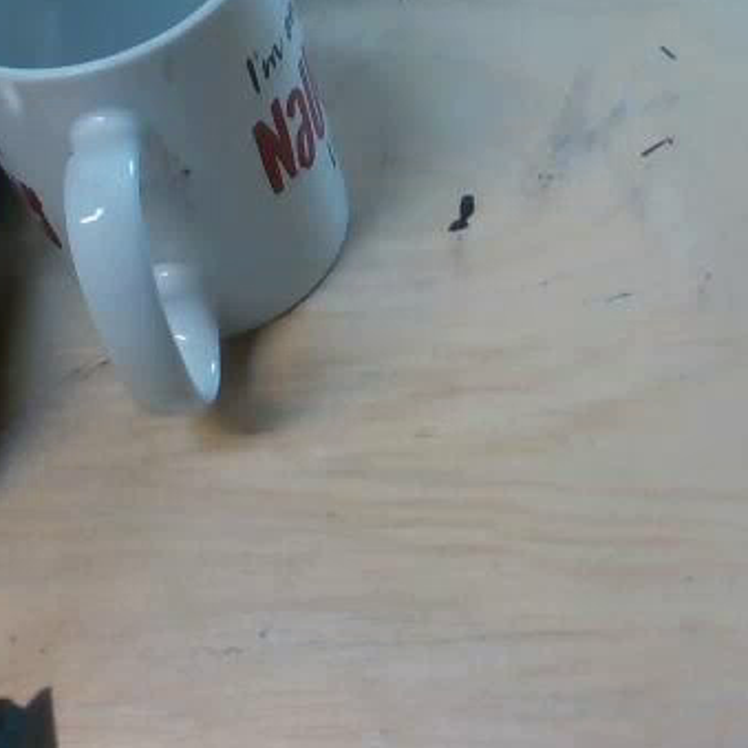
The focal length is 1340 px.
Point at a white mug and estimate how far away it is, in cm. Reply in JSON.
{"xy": [151, 118], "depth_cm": 29.2}
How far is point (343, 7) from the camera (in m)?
0.425
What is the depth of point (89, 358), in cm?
36.6
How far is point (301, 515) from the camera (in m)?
0.326
